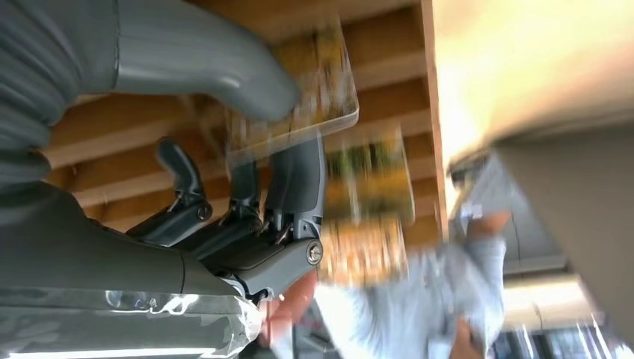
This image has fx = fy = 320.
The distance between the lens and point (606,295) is 19 cm.
